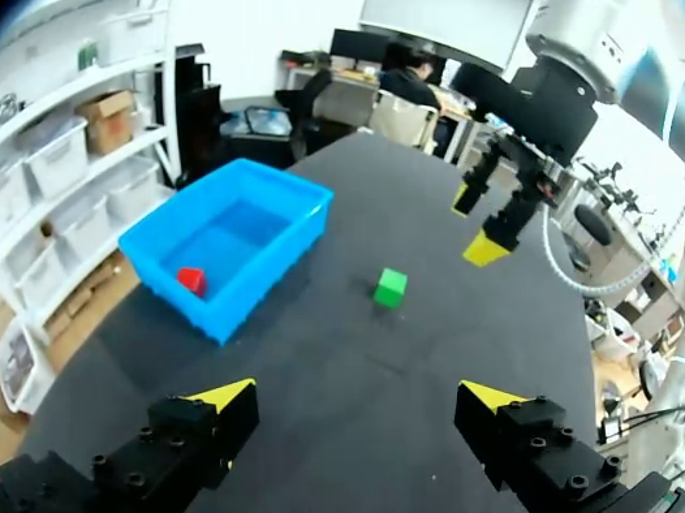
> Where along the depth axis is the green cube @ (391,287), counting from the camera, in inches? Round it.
12
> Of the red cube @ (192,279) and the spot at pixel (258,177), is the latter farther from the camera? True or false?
True.
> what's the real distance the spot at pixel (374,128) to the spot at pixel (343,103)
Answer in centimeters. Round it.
131
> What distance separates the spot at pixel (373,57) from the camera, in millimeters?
2367
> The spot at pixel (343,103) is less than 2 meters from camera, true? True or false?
False.
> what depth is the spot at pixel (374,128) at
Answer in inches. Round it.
71
